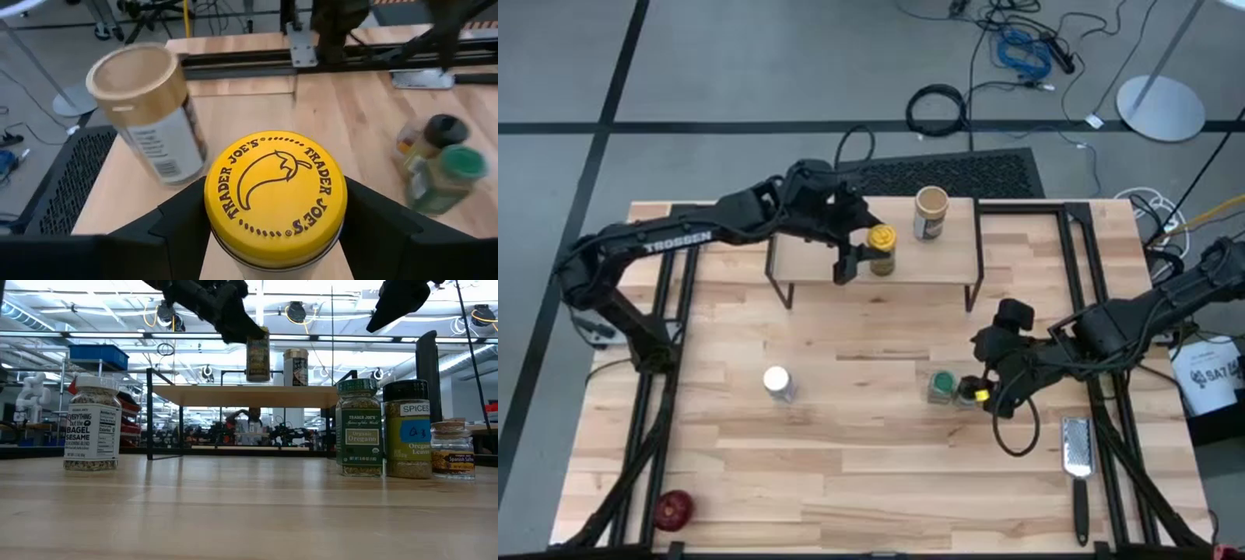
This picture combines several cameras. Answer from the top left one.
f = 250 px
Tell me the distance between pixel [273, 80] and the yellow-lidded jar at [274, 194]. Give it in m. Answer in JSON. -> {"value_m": 0.494}
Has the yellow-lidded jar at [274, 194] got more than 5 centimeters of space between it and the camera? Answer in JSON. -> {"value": true}
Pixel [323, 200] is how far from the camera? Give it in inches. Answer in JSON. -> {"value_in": 3.1}
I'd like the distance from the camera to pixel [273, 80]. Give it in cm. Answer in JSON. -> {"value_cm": 54.8}
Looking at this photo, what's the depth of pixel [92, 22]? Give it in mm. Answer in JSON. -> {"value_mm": 2512}
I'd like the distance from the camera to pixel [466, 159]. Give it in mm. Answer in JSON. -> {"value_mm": 273}
